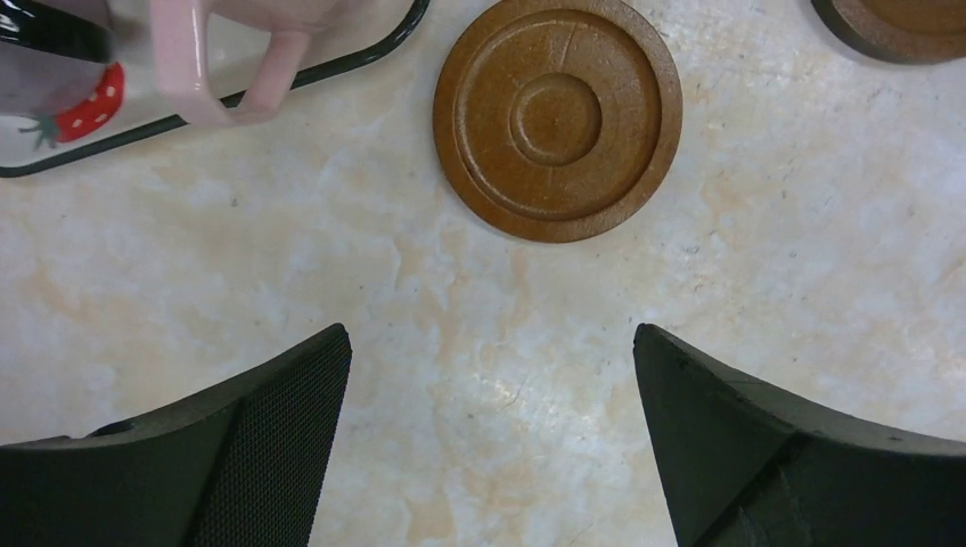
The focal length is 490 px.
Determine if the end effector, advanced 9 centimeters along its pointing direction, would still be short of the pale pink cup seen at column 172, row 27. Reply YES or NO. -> NO
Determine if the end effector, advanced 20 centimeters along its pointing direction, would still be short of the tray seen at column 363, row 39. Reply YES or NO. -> NO
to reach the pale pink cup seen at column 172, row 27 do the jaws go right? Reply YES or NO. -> NO
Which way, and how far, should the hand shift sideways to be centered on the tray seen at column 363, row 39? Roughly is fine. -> Left by 0.06 meters
